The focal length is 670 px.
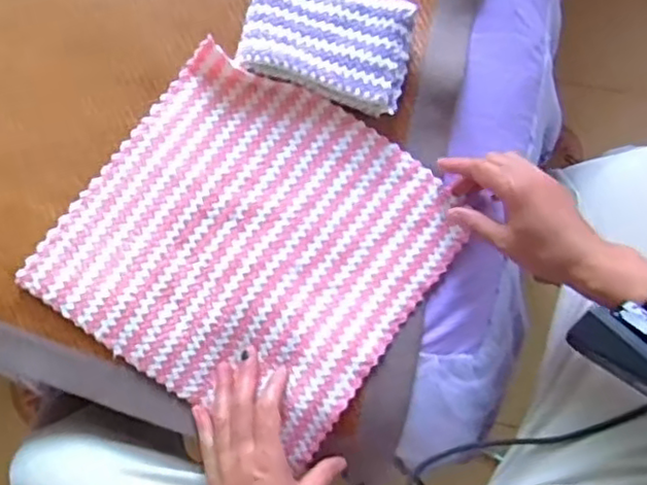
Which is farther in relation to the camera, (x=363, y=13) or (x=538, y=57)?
(x=538, y=57)

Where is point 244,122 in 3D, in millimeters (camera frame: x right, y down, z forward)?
(-71, -109, 599)

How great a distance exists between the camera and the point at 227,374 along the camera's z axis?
580 mm

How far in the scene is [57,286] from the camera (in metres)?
0.576

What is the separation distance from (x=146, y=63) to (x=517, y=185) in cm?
35.2

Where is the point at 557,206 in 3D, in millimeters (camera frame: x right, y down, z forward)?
(183, -28, 524)

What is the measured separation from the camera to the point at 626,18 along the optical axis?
1.171 m

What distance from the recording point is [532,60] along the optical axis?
650 millimetres

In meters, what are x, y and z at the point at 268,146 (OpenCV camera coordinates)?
(-0.049, -0.086, 0.595)

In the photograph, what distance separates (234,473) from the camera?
526 mm

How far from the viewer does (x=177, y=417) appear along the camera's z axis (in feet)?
1.917

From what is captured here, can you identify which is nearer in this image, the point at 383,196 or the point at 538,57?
the point at 383,196

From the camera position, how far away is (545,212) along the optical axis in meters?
0.518

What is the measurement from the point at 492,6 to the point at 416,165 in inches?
6.82

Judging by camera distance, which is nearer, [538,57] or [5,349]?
[5,349]

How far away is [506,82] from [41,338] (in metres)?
0.484

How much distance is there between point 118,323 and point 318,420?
0.626 feet

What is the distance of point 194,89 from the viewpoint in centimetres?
60.2

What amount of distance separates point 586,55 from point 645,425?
0.910 metres

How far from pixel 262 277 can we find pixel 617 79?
932mm

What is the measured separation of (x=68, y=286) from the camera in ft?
1.891
